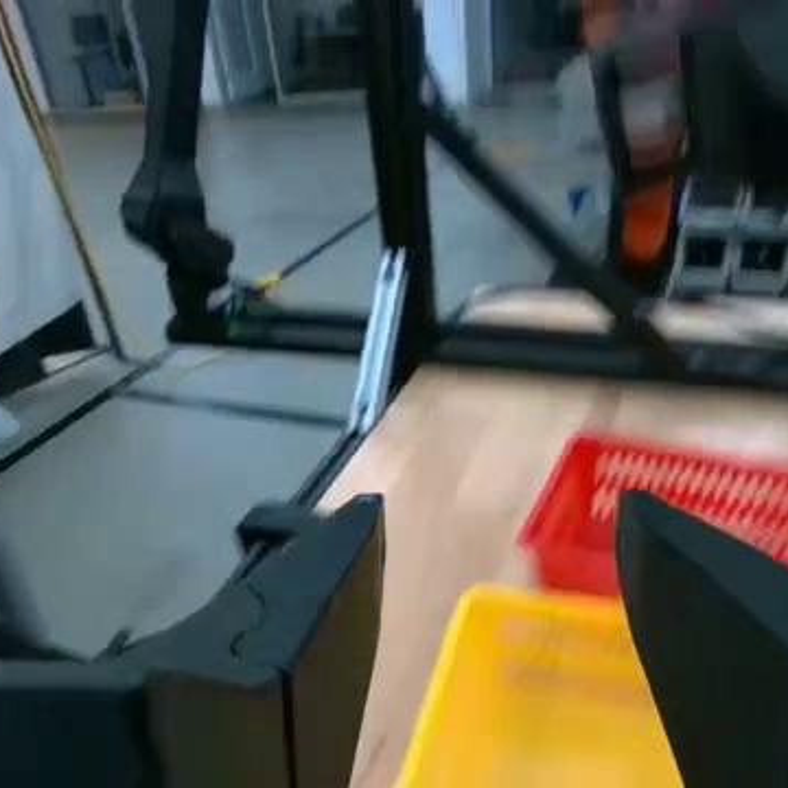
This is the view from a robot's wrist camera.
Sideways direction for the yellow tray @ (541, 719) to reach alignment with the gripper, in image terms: left.
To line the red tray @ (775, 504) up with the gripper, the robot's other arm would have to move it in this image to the left.
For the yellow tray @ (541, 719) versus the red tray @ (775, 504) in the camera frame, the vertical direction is down.
